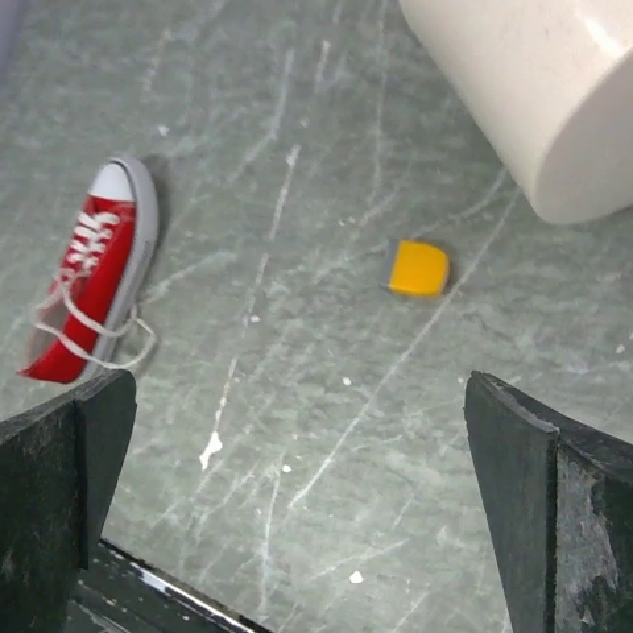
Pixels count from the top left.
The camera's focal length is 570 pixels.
Question: Moving the red sneaker at 86,315 horizontally to reach the small yellow block at 416,260: right or left?
Answer: Right.

Question: if the fingers only open to 9 cm, is the small yellow block at 416,260 narrow enough for them? Reply YES or NO.
Answer: YES.

